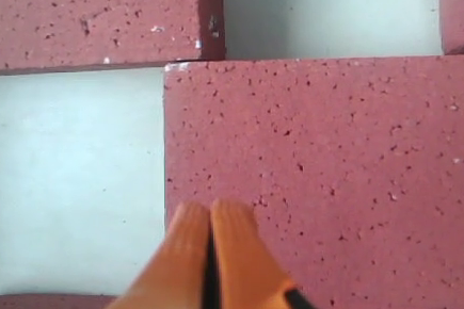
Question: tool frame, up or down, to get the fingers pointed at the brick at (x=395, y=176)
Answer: down

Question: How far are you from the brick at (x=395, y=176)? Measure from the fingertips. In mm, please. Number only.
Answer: 100

